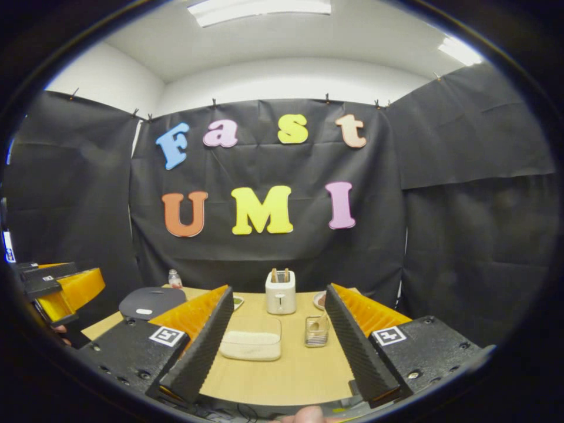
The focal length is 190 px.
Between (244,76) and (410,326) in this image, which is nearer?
(410,326)

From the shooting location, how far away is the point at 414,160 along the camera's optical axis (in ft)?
3.167

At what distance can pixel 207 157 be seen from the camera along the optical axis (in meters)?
1.115

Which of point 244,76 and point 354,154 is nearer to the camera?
point 354,154

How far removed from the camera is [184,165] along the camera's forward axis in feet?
3.588

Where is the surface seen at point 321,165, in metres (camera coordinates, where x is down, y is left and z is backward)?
(-0.335, -0.254, -1.156)

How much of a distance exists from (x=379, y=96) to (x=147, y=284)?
2.609 meters

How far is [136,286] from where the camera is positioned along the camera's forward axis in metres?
0.873

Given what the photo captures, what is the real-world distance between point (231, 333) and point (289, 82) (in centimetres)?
200.0

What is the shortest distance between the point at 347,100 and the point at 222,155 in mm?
1146

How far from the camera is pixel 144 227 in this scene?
0.999m

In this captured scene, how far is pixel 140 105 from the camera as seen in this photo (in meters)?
1.096

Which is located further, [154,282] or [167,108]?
[167,108]

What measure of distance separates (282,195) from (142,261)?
42.93 inches

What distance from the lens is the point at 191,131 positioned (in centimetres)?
111.8

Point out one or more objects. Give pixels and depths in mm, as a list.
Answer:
- chopstick holder (316, 331): 493 mm

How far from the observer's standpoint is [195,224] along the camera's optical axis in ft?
3.515

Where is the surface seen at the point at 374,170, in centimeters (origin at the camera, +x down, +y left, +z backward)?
(-31.6, -62.6, -114.5)
